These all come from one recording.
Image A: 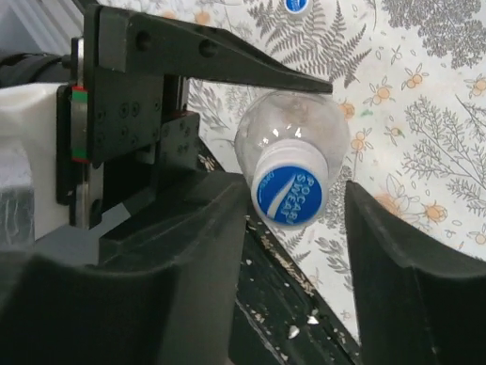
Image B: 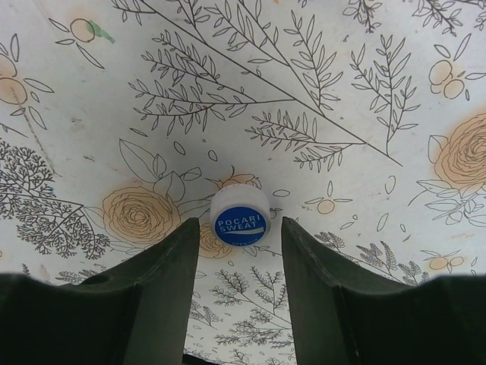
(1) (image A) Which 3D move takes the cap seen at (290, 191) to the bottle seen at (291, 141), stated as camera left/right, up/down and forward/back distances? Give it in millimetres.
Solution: 0 mm to the right, then 19 mm up, then 15 mm forward
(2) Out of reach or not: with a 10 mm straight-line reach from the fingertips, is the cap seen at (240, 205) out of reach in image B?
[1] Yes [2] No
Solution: 1
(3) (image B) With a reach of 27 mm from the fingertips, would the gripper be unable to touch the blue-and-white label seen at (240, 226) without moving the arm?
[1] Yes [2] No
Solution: 2
